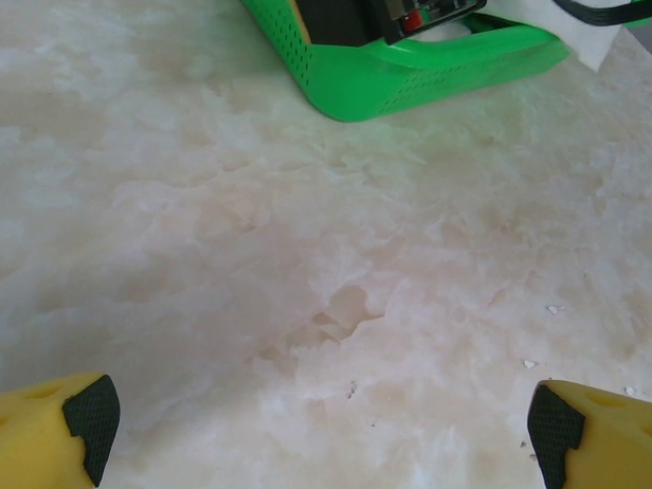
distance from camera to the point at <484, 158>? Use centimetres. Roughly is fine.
35
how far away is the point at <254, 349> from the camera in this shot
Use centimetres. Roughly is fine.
22
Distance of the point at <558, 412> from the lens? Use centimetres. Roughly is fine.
8
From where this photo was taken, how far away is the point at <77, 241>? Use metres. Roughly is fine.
0.22
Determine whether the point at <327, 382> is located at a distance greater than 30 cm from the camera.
No.
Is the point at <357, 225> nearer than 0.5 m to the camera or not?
Yes.
